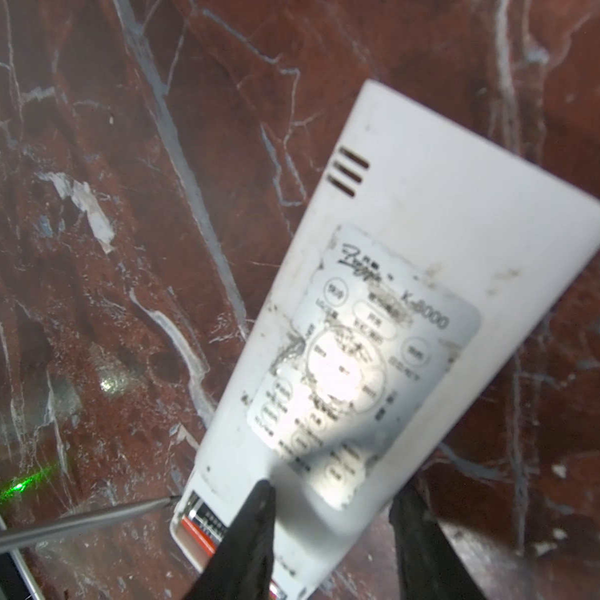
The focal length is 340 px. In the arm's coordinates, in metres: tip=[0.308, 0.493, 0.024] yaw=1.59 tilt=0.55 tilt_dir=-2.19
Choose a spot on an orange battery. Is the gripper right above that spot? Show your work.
Orange battery: at (205, 539)
Going straight down, the gripper lands at: (326, 495)
Error right in the image ≈ -0.042 m
Error up in the image ≈ -0.025 m
Image right, in the arm's axes = (cos(yaw), sin(yaw)) = (cos(1.59), sin(1.59)) = (-0.019, 1.000)
Image up, in the arm's axes = (-sin(yaw), cos(yaw)) = (-1.000, -0.019)
Move = error right × image right + error up × image up = -0.042 × (-0.019, 1.000) + (-0.025) × (-1.000, -0.019) = (0.026, -0.042) m
Goal = tip + move = (0.308, 0.493) + (0.026, -0.042) = (0.334, 0.451) m
Distance to move = √(0.026² + (-0.042)²) = 0.049 m
Lined up (within 0.02 m)? 0.049 ≥ 0.02, so no
